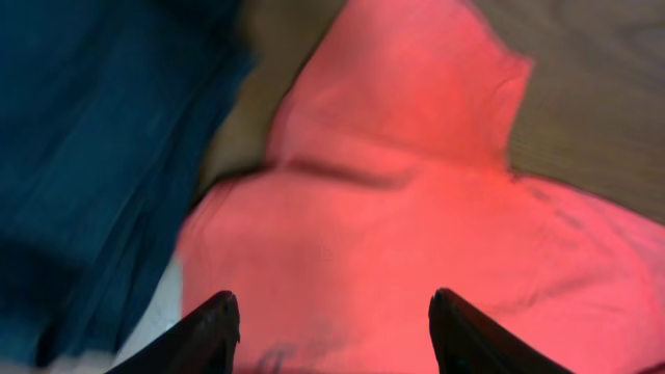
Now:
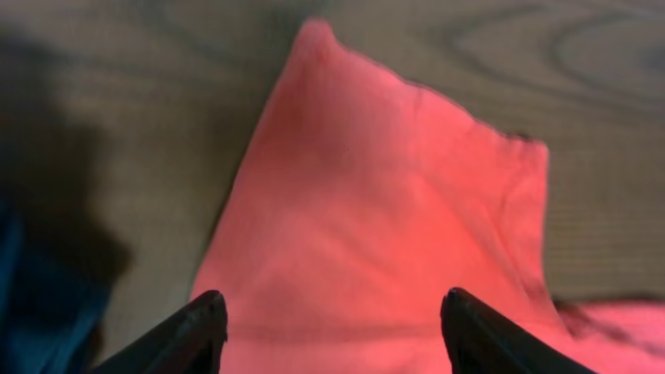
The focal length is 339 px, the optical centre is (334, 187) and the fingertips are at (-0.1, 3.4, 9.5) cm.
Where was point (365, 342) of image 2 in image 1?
[386, 148]
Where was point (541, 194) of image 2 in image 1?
[519, 96]
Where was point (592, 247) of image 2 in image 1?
[543, 142]
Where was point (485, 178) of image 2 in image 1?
[485, 74]
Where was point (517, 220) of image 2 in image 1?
[500, 106]
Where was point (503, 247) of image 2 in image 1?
[485, 121]
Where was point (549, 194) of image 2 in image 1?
[524, 97]
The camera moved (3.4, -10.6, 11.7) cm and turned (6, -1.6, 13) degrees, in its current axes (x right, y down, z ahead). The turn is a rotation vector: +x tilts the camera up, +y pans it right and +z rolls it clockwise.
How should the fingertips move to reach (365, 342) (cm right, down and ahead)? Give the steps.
In image 1: (386, 148)
Lens distortion: small
Corrected for the turn = (386, 148) rotated by (-6, 1.6, -13) degrees = (389, 172)
Parallax in y = 172 - 342 = -170 px
Pixels from centre = 172 - 187 = -15 px
Depth = (focal length × move down - pixels from centre × move ahead) / parallax = (339 × (-10.6) - (-15) × 11.7) / (-170) = (-3593.4 - (-175.5)) / (-170) = -3417.9 / (-170) = 20.1 cm
Right of the camera = (x - centre x) × depth / focal length = (365 - 334) × 20.1 / 339 = 1.8 cm
Down from the camera = (y - centre y) × depth / focal length = (342 - 187) × 20.1 / 339 = 9.2 cm
Offset = (right, down, depth) - fingertips = (1.8, 9.2, 20.1) - (-0.1, 3.4, 9.5) = (1.9, 5.8, 10.6) cm
Between the fingers? no
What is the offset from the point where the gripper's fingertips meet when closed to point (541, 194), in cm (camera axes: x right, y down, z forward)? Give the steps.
In image 1: (519, 96)
Lens distortion: small
Corrected for the turn = (519, 96) rotated by (-6, 1.6, -13) degrees = (505, 92)
Parallax in y = 92 - 194 = -102 px
Pixels from centre = 92 - 187 = -95 px
Depth = (focal length × move down - pixels from centre × move ahead) / parallax = (339 × (-10.6) - (-95) × 11.7) / (-102) = (-3593.4 - (-1111.5)) / (-102) = -2481.9 / (-102) = 24.3 cm
Right of the camera ≈ 15.0 cm
Down from the camera ≈ 0.5 cm
Offset = (right, down, depth) - fingertips = (15.0, 0.5, 24.3) - (-0.1, 3.4, 9.5) = (15.1, -2.9, 14.8) cm
Between the fingers? no
